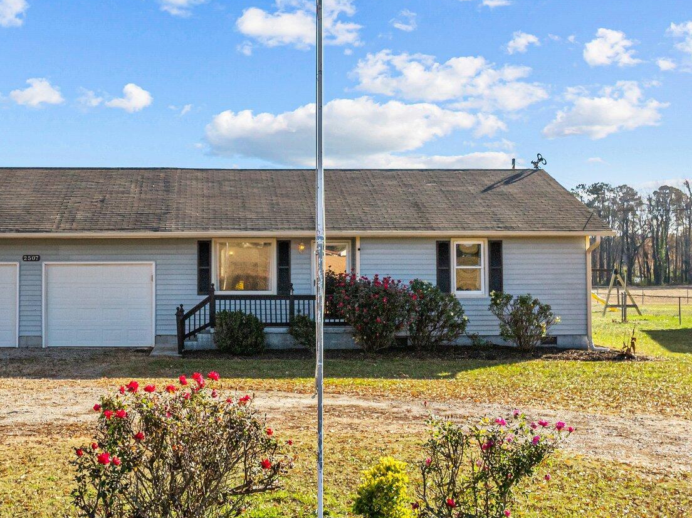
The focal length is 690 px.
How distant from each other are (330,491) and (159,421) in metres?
2.67

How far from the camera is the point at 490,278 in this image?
700 inches

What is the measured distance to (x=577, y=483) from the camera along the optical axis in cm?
732

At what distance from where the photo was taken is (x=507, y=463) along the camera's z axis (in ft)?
16.4

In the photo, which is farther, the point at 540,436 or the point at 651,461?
the point at 651,461

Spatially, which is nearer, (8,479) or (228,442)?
(228,442)

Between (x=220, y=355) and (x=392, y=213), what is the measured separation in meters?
5.60

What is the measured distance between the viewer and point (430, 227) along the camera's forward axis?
675 inches

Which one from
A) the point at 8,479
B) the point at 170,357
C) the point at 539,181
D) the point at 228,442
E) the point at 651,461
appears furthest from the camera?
the point at 539,181

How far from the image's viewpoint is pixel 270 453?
4.68 m

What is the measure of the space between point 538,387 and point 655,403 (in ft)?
5.88

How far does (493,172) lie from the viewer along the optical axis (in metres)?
21.2

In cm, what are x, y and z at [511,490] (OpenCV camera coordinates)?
(109, 156, 510)

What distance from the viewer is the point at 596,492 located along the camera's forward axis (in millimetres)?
7060

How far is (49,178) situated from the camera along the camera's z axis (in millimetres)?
17905

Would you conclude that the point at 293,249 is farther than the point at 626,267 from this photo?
No

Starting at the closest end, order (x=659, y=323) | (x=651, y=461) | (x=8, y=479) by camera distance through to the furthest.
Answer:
(x=8, y=479) → (x=651, y=461) → (x=659, y=323)

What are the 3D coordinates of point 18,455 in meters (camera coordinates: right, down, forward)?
(-3.64, 2.20, 7.37)

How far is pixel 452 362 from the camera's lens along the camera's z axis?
15.5 metres

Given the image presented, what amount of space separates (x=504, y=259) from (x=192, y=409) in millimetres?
14235

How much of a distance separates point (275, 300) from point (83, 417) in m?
7.39

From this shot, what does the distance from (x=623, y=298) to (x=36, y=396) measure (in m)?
22.0

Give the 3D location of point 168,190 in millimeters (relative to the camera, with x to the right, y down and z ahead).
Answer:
(-4738, -1808, 17908)
